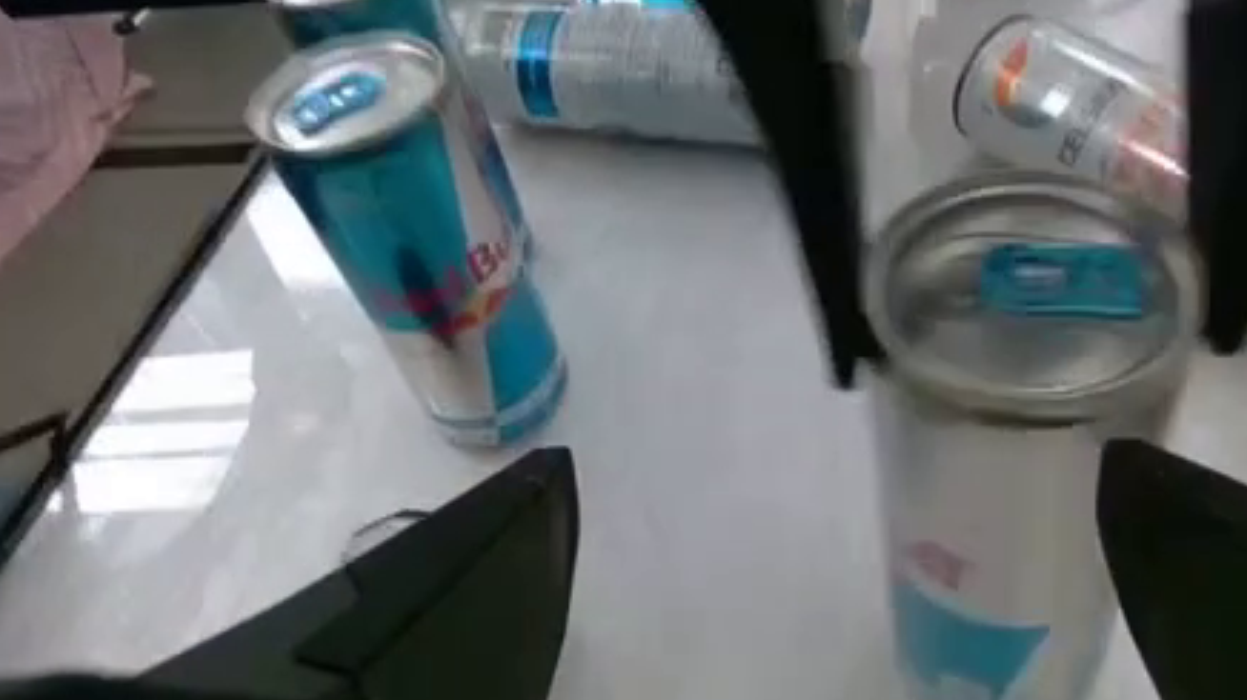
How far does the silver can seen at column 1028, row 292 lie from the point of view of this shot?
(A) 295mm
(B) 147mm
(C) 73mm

(B) 147mm

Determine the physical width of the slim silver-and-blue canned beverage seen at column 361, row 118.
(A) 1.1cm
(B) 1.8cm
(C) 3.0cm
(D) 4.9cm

(D) 4.9cm

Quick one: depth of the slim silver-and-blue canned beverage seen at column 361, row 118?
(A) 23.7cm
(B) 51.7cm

(A) 23.7cm

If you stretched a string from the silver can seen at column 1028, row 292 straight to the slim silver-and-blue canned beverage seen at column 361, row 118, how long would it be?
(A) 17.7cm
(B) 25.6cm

(A) 17.7cm

